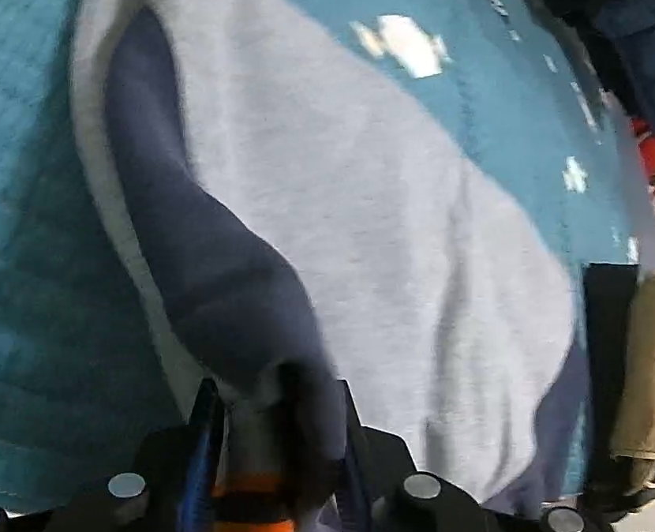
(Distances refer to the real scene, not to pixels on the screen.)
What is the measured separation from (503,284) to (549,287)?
9.0 cm

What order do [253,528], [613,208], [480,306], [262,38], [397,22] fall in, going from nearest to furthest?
[253,528], [262,38], [480,306], [397,22], [613,208]

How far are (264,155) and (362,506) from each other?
14.0 centimetres

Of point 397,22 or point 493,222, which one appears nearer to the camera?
point 493,222

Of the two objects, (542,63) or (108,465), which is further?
(542,63)

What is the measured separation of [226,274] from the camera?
11.6cm

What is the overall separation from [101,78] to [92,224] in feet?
0.18

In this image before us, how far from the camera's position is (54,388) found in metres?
0.14

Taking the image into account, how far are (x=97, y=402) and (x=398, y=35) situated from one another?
0.39m

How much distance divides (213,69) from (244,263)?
8.7 cm

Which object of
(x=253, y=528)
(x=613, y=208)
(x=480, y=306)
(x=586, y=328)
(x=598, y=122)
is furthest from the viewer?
(x=598, y=122)

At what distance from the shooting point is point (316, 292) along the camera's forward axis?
19.1 centimetres

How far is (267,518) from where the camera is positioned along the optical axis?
0.10 m

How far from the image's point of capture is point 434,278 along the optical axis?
0.25 meters

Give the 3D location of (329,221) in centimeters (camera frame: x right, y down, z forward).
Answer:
(0.1, -1.9, 20.3)

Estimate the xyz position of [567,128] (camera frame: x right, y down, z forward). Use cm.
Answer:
(47.1, -26.4, 83.1)

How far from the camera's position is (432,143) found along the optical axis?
275mm

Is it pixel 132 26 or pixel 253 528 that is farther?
pixel 132 26

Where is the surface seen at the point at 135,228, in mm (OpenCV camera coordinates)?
(-55, -11, 131)

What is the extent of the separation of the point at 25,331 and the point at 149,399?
5.1 centimetres

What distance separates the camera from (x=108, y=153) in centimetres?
14.0

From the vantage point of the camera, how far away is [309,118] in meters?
0.20

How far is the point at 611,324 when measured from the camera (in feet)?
1.87
